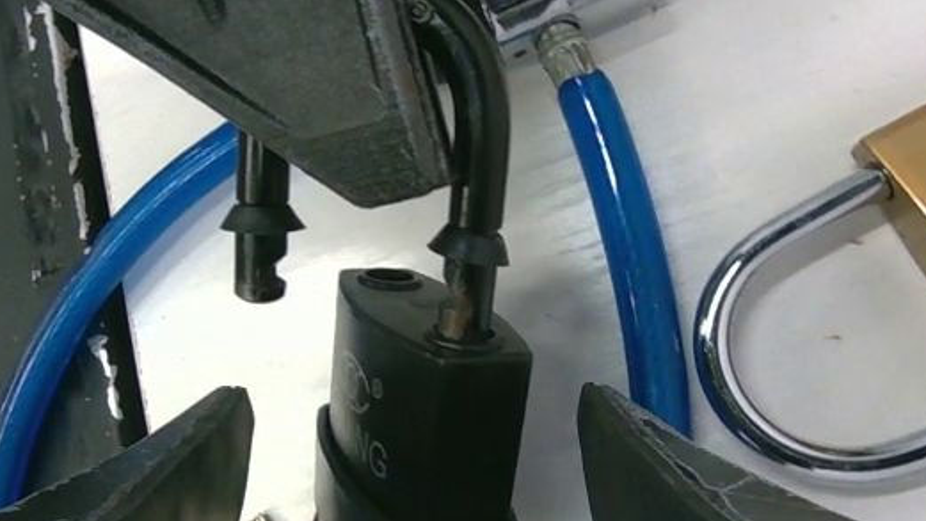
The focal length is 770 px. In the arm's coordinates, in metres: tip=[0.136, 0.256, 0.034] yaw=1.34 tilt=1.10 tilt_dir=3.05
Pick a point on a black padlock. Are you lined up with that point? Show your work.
Black padlock: pixel (418, 422)
Spot straight below the gripper: (414, 400)
Error right in the picture ≈ 0.010 m
Error up in the picture ≈ -0.006 m
Picture right, in the arm's axes = (cos(yaw), sin(yaw)) = (cos(1.34), sin(1.34)) = (0.229, 0.973)
Picture up, in the arm's axes = (-sin(yaw), cos(yaw)) = (-0.973, 0.229)
Move = error right × picture right + error up × picture up = 0.010 × (0.229, 0.973) + (-0.006) × (-0.973, 0.229) = (0.008, 0.008) m
New position = tip + move = (0.136, 0.256) + (0.008, 0.008) = (0.144, 0.264) m
Distance to move = √(0.008² + 0.008²) = 0.011 m
Lined up (within 0.02 m)? 0.011 < 0.02, so yes
